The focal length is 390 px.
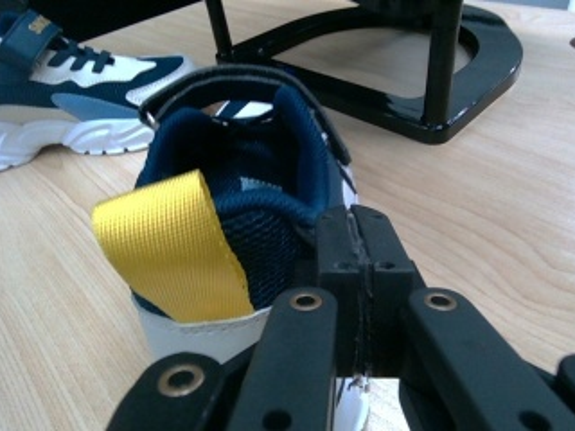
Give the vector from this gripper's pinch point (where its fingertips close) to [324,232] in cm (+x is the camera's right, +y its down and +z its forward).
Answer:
(-0.8, -0.4, -1.8)

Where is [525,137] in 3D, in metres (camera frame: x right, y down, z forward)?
(0.164, -0.054, 0.256)

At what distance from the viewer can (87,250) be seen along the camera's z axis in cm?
23.8

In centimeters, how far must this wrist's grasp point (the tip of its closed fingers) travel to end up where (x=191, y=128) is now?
7.7

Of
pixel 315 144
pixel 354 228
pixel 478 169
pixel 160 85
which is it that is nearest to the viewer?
pixel 354 228

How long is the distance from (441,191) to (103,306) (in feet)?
0.649

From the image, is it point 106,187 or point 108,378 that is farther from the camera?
point 106,187

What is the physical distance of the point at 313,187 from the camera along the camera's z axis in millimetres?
121

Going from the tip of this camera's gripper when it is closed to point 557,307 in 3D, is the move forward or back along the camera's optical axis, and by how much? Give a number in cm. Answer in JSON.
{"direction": "forward", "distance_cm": 5.2}

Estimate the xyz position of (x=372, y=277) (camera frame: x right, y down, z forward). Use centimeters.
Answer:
(1.7, 1.2, 7.7)

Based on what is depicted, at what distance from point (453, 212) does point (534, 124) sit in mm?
116

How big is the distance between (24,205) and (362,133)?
0.799 ft

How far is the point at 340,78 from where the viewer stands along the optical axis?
35.9 cm

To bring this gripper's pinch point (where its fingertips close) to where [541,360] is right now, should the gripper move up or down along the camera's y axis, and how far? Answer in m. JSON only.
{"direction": "down", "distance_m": 0.050}

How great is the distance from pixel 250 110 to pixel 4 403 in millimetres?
164

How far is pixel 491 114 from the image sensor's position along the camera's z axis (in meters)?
0.282

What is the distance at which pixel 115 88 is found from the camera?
29.4cm

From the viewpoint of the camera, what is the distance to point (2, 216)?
275mm

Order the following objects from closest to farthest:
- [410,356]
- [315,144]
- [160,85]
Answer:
[410,356] → [315,144] → [160,85]

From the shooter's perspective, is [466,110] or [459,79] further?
[459,79]

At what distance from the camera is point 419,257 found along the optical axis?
19.5 centimetres

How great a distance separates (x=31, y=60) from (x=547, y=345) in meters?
0.341

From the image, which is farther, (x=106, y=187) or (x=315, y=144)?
(x=106, y=187)

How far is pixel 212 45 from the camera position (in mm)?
467

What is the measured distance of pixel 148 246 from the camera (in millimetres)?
99

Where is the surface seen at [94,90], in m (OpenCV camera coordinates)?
(-0.139, -0.091, 0.292)

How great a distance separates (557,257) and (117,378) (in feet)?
0.699
